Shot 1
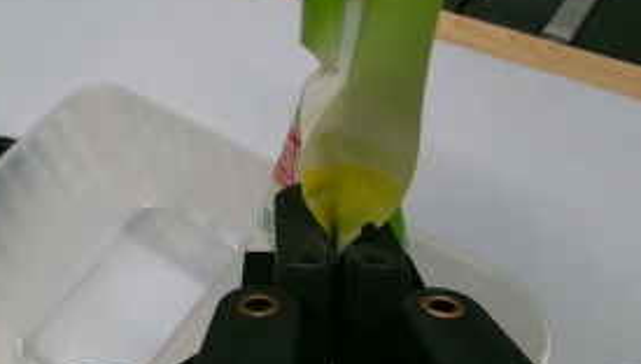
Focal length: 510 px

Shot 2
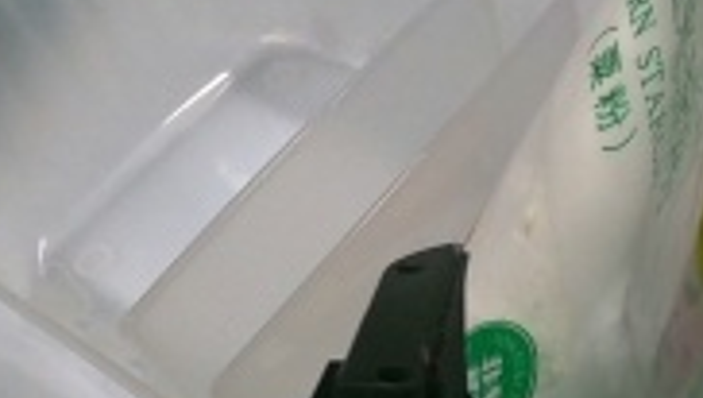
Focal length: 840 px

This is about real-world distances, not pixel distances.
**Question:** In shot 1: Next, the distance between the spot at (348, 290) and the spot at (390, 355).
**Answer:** about 1.2 cm

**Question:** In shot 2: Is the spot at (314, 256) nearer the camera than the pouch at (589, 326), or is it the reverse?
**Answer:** the pouch at (589, 326)

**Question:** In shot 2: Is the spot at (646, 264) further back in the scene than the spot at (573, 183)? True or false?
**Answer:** false

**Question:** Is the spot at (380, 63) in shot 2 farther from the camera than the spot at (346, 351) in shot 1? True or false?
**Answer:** true

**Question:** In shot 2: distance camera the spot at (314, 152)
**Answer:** about 19.5 cm

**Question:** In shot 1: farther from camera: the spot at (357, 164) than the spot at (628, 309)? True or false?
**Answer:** false

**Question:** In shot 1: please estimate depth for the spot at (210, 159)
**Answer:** about 23.8 cm

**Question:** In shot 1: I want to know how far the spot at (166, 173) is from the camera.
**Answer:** about 28.0 cm

